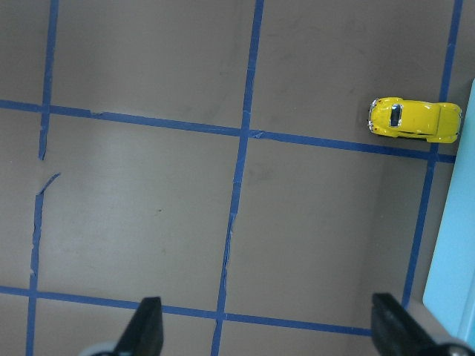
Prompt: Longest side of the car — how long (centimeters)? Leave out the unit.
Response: 10.6

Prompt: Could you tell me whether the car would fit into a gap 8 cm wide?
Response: Yes.

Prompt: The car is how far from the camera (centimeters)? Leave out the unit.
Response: 39.8

